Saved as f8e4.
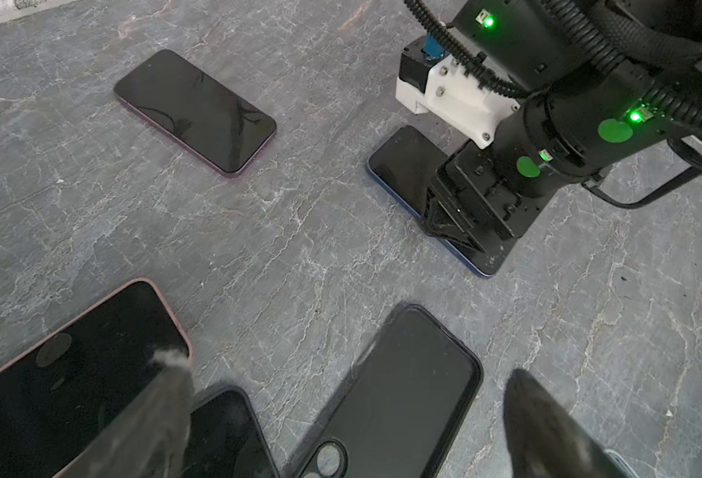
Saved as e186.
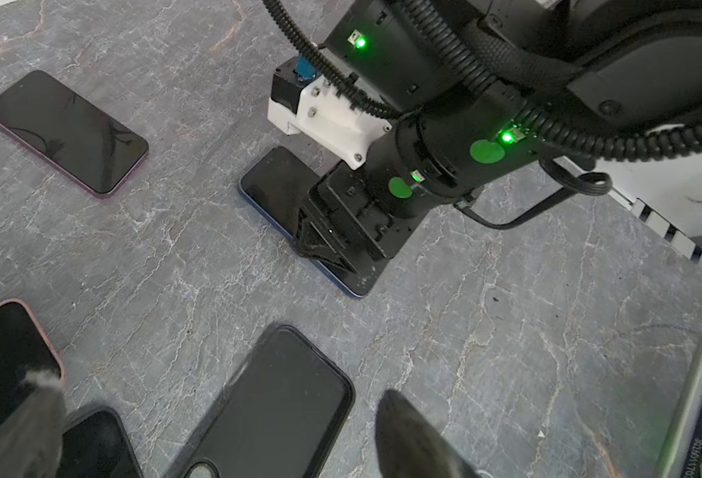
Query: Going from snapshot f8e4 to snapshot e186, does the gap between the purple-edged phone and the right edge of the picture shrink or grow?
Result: Grow
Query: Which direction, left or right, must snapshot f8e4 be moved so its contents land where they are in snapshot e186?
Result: Left
